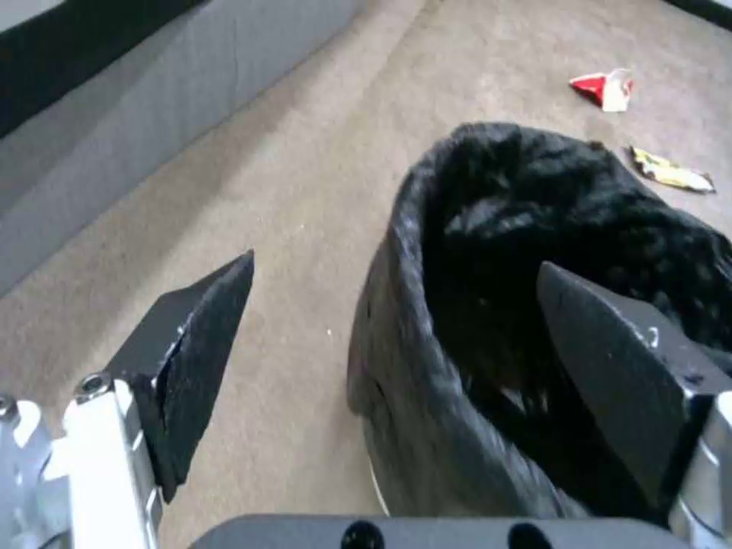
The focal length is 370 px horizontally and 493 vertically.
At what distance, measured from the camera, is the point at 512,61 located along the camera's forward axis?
0.976 m

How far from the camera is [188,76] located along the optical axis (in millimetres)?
537

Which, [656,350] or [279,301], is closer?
[656,350]

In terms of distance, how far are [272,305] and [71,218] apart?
0.869 ft

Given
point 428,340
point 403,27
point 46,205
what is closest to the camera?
point 428,340

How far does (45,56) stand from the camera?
31.9cm

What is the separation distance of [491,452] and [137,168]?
55.8cm

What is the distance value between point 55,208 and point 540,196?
541 millimetres

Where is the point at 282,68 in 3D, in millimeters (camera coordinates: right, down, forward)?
(-162, -304, 735)

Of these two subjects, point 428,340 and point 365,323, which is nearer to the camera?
point 428,340

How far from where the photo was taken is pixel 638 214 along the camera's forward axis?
0.312 m

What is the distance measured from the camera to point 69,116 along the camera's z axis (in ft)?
1.331

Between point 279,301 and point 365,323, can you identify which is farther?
point 279,301

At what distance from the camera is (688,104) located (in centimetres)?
104.0

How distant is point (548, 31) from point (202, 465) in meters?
1.224

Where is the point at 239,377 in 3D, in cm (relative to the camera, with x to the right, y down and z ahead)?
(-15.3, 9.5, 45.6)

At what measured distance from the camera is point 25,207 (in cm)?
40.7

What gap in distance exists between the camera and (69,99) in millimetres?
396

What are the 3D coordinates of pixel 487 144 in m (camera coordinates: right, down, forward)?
(0.101, -0.080, 0.307)

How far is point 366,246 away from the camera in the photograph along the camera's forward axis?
23.33 inches

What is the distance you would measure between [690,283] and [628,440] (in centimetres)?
28.0

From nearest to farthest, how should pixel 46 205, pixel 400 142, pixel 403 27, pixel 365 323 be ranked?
pixel 365 323 < pixel 46 205 < pixel 400 142 < pixel 403 27

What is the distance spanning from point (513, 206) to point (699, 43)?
1.467m
